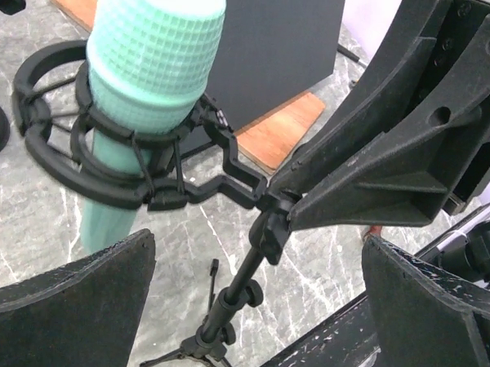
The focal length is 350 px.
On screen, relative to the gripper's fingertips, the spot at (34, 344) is lower.
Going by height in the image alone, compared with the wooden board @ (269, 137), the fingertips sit lower.
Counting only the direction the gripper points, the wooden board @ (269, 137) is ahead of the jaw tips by 0.36 meters.
